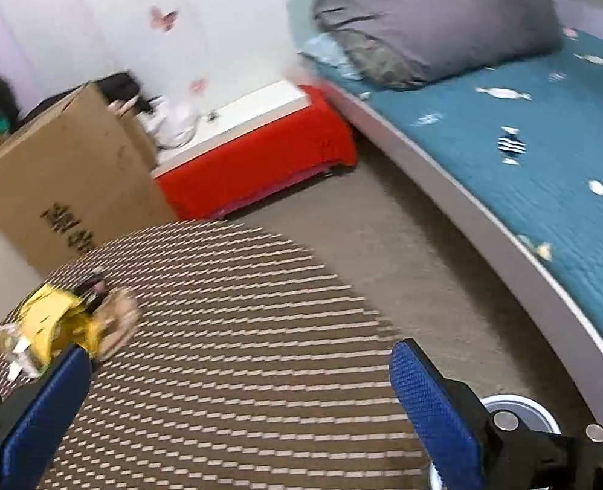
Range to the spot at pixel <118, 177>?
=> 38.3 inches.
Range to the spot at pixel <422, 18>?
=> 38.4 inches.
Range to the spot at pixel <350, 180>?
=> 61.2 inches.
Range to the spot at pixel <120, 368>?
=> 11.5 inches.
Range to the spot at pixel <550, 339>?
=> 22.6 inches.
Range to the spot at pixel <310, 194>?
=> 62.0 inches.
